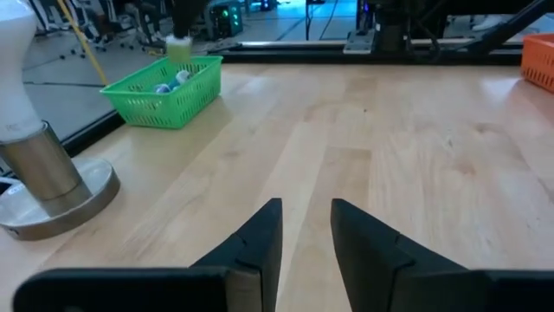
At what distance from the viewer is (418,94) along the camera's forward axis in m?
0.39

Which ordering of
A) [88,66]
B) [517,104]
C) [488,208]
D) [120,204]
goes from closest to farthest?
[488,208] < [120,204] < [517,104] < [88,66]

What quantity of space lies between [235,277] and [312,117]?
13.34 inches

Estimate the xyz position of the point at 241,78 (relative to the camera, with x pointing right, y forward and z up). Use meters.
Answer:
(-0.070, 0.515, 0.148)

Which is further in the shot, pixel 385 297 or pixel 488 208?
pixel 488 208

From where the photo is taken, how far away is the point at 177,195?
26.6cm

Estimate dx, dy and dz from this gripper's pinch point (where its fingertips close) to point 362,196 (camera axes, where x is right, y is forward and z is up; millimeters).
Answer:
(62, 133, -13)

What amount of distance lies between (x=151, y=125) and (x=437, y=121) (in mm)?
368

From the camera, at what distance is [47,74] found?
3488 mm

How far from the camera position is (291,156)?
30.0 centimetres

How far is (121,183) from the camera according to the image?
0.29 m

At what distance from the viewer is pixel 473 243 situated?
0.637ft

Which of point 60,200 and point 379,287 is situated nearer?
point 379,287

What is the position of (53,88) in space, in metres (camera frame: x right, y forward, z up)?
(-2.486, 3.052, 0.772)

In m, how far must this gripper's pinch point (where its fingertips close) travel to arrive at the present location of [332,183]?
0.16

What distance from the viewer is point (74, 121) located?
233.6 centimetres

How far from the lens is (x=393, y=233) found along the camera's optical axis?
7.5cm

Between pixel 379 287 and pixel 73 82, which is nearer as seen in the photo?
pixel 379 287

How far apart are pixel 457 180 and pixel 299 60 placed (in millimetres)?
388

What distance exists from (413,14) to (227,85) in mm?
346

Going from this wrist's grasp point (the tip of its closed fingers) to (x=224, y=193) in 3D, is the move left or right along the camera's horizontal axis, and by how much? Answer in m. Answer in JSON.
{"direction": "left", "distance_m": 0.061}

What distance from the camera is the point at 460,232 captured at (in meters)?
0.20

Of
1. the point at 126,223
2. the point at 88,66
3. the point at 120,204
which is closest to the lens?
the point at 126,223

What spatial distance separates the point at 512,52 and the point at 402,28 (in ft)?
0.56

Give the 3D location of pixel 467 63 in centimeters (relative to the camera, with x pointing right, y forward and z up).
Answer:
(31.4, 46.2, 15.8)

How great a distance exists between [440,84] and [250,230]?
43.5cm

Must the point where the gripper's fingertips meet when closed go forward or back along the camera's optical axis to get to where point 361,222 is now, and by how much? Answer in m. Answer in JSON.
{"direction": "back", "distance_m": 0.026}
